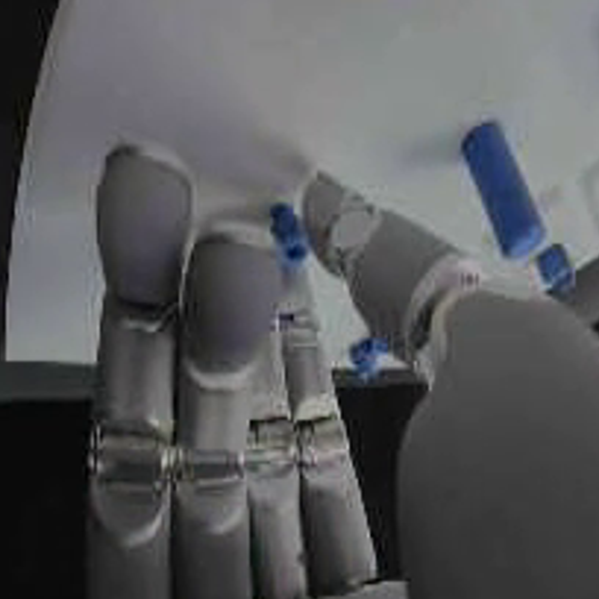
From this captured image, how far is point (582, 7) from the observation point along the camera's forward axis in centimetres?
9.6

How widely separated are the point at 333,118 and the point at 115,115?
0.063m

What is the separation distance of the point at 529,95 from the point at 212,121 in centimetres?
11.3

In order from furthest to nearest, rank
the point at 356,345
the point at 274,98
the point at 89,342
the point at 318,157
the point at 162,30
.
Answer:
1. the point at 356,345
2. the point at 89,342
3. the point at 318,157
4. the point at 274,98
5. the point at 162,30

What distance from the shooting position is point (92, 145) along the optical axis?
103mm

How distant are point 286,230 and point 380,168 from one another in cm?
4.2

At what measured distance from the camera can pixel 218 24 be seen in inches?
3.43

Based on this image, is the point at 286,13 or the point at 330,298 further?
the point at 330,298

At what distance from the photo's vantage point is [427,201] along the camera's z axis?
0.169 metres

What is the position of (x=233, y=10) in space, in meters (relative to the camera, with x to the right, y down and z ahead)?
(-0.017, -0.054, 0.085)

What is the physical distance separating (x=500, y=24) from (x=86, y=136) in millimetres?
120

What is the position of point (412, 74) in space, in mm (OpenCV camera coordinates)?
(32, -56, 112)

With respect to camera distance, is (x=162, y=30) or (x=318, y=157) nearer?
(x=162, y=30)

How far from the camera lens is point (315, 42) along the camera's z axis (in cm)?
9.7

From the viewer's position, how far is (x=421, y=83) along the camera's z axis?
0.115 metres

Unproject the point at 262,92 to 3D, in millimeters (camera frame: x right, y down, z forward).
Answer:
(-11, -46, 106)

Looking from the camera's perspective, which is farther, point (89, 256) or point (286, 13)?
point (89, 256)

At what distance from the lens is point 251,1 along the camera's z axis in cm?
8.5

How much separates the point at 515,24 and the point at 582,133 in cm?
8.2

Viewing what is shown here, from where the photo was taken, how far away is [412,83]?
114 millimetres

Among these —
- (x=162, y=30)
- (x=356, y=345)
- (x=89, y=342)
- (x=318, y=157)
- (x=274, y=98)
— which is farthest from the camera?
(x=356, y=345)

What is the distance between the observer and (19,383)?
21.0 cm
